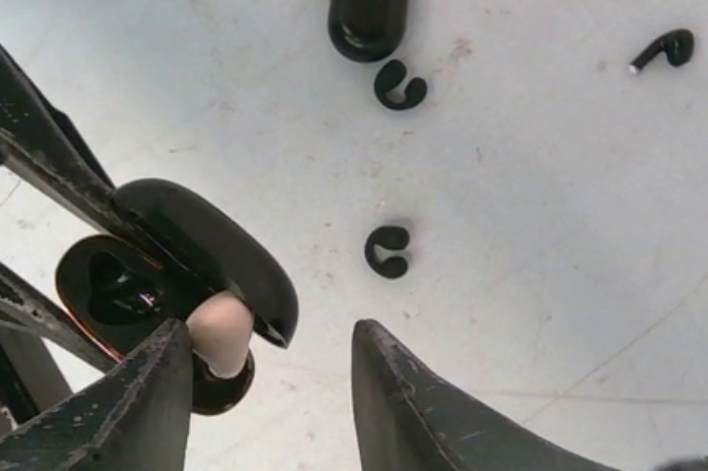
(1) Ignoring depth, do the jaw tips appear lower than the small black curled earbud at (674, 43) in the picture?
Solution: Yes.
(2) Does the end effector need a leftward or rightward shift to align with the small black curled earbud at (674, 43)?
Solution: Right.
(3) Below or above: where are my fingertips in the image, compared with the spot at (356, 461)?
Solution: Above.
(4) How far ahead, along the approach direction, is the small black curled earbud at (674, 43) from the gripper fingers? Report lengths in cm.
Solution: Approximately 21.8 centimeters.
